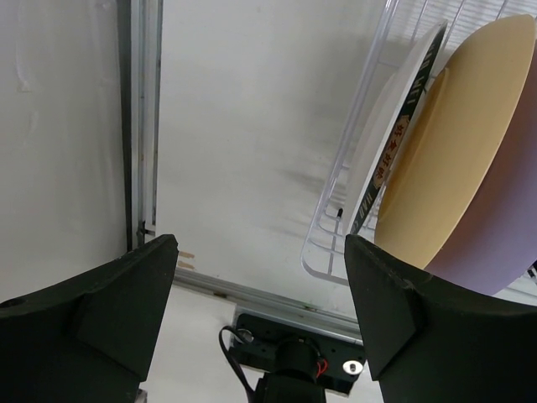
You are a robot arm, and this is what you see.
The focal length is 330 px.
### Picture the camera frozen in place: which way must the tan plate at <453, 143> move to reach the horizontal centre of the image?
Left

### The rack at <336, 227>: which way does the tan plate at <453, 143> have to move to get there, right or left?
Left

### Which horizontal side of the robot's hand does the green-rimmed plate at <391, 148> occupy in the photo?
Right

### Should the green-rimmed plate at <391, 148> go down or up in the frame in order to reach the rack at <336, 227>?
Down

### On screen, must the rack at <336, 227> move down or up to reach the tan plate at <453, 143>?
Up

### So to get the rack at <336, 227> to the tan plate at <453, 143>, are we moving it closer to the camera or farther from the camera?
Closer

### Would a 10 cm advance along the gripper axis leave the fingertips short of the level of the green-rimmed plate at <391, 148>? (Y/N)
N

